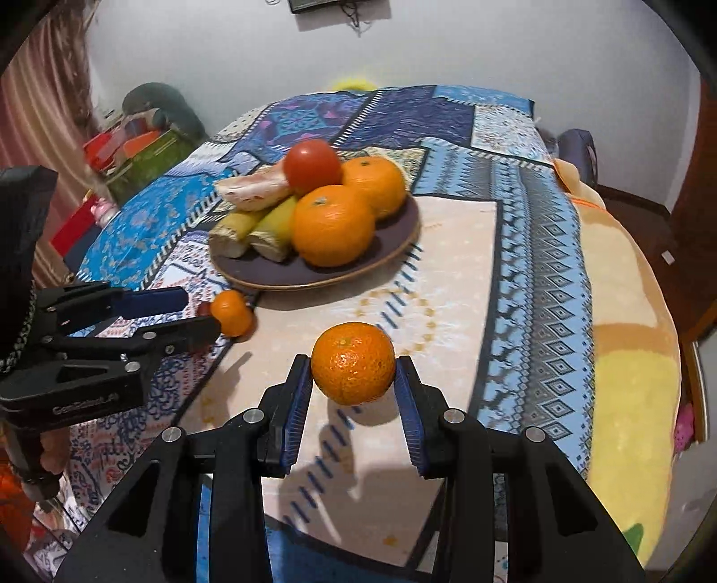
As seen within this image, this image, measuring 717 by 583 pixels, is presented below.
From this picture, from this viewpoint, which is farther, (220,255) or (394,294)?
(220,255)

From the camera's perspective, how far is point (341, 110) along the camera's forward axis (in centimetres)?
44.2

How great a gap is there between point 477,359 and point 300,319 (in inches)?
4.70

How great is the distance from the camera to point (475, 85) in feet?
2.825

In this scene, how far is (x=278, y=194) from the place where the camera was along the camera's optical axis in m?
0.218

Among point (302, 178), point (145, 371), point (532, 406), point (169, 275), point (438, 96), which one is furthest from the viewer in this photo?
point (438, 96)

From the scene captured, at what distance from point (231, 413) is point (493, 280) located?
20.1 centimetres

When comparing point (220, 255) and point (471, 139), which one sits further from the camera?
point (471, 139)

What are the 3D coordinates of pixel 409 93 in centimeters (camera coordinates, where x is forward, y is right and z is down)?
(43.0, 11.7, -40.3)

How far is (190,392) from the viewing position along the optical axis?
6.46 inches

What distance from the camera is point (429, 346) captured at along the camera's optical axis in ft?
0.542

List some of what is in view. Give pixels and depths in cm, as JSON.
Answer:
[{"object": "table", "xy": [453, 250], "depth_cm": 20.6}, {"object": "small mandarin", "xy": [353, 362], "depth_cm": 10.5}]

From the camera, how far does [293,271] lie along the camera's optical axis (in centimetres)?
21.2

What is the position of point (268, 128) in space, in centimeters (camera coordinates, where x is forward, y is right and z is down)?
(40.5, -14.2, -29.4)

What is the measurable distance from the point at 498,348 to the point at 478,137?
327 mm

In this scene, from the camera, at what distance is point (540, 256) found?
0.184 m

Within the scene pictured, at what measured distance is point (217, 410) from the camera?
15.4cm

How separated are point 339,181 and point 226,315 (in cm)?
13.5
